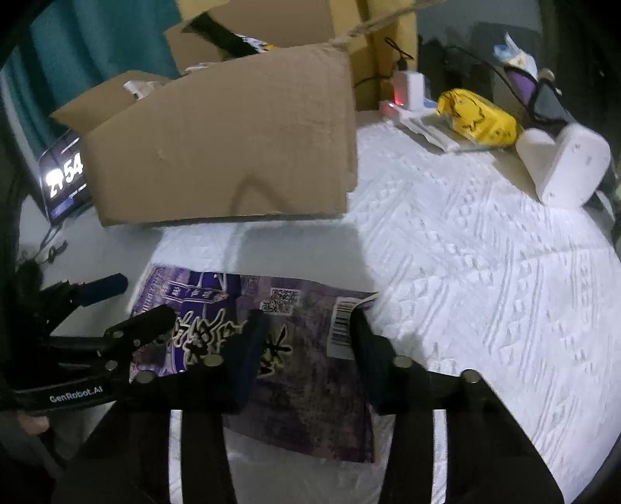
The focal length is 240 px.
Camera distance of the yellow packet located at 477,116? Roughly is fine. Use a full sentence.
The camera is separated from the yellow packet located at 477,116 by 17 cm.

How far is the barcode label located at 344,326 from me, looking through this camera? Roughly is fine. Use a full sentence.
Measured from the camera, the barcode label located at 344,326 is 12 cm away.

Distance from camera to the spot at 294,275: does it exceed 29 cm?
no

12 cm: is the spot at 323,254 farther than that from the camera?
yes

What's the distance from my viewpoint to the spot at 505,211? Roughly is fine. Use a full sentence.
Looking through the camera, the spot at 505,211 is about 16 cm away.

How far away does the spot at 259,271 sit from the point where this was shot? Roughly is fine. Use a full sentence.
The spot at 259,271 sits 17 cm from the camera.

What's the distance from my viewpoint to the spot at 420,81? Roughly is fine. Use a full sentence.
In this image, the depth of the spot at 420,81 is roughly 23 cm.

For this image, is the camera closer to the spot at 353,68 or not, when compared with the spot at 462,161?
no

